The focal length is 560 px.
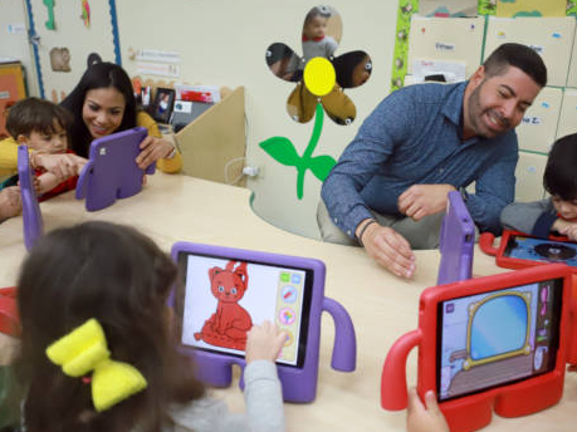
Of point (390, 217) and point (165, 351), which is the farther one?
point (390, 217)

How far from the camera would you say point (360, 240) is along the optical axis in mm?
1524

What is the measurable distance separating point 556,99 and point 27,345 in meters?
2.00

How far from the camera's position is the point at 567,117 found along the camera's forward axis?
2.08 m

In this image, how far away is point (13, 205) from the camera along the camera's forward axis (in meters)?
1.69

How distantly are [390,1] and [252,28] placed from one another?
771mm

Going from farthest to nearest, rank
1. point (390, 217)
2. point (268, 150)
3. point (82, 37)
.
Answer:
point (82, 37) > point (268, 150) > point (390, 217)

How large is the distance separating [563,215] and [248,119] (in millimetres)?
1827

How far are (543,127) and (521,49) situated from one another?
0.55m

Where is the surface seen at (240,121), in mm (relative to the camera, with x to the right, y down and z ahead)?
(-254, -506, 3016)

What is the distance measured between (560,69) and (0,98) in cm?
361

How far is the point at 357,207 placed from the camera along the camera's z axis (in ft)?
5.14

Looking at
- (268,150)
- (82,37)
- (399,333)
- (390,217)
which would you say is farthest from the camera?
(82,37)

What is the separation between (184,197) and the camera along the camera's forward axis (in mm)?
1960

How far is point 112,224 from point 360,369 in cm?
55

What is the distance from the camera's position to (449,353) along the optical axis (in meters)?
0.84

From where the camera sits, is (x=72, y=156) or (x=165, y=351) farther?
(x=72, y=156)

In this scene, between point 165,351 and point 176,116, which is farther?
point 176,116

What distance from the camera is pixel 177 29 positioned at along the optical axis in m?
3.12

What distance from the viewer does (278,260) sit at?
92 cm

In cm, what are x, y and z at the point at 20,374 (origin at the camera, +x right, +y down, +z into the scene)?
(-35, 21, 72)

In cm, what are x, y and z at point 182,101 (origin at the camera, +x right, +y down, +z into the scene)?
(-60, -65, 320)

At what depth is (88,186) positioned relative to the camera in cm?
175
